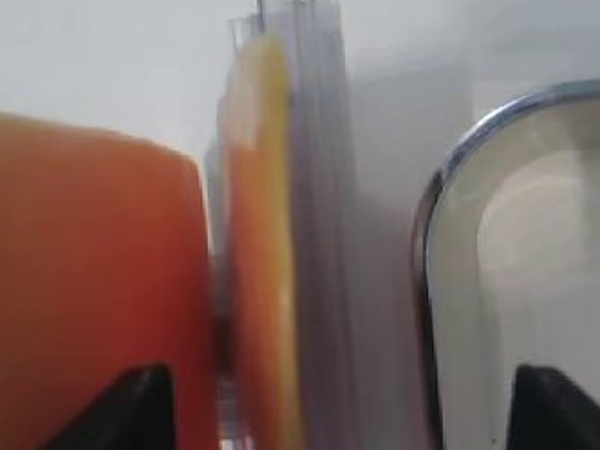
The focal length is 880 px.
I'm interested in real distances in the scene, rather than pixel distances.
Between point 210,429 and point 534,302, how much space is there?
0.224ft

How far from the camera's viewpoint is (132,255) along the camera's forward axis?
141 millimetres

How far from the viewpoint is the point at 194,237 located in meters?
0.17

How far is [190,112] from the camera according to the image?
0.19 meters

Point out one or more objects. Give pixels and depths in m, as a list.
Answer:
- cheese (26, 329): 0.111 m

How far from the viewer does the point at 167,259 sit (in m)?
0.15

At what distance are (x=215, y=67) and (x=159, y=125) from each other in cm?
1.7

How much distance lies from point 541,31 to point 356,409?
0.08 metres

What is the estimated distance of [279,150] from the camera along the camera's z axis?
93 millimetres

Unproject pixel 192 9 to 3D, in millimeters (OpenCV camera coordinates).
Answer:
(-22, -45, 185)

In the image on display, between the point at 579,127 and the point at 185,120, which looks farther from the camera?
the point at 185,120

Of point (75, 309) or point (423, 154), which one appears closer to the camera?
point (75, 309)

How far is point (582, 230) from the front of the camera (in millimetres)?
174

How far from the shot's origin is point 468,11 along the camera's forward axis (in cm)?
17.2

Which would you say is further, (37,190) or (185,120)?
(185,120)

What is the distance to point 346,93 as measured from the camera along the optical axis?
0.18 m

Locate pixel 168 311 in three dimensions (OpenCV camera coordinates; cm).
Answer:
(-2.2, 1.5, 15.4)

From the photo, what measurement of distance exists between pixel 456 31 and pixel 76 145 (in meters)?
0.08
